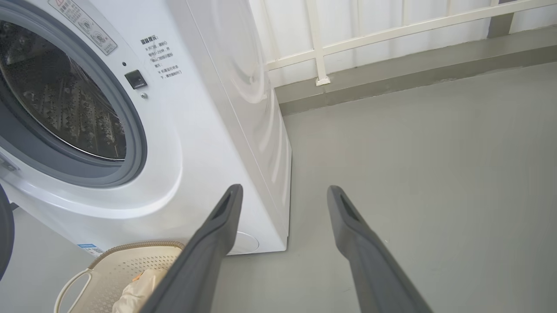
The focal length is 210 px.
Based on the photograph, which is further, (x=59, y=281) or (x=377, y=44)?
(x=377, y=44)

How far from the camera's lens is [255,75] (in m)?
0.462

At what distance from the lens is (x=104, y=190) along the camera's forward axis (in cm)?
41.8

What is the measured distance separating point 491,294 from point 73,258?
1122 millimetres

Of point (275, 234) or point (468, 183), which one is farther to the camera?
point (468, 183)

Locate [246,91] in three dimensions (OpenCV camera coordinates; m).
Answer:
(-0.058, -0.119, 0.395)

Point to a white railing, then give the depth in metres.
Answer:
[391,30], 0.884 metres

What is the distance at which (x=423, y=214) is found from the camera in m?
0.472

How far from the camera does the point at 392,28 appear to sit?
897 mm

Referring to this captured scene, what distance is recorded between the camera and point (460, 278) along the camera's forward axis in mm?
360

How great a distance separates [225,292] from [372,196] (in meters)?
0.418

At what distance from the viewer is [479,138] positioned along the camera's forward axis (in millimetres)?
588

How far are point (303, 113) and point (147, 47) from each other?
33.08 inches

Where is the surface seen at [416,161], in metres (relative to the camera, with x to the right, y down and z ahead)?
(0.385, 0.017, 0.595)

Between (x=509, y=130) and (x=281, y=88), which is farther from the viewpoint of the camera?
(x=281, y=88)

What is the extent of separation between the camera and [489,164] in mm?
512

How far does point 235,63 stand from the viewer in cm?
35.7

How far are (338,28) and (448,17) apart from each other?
0.428 metres
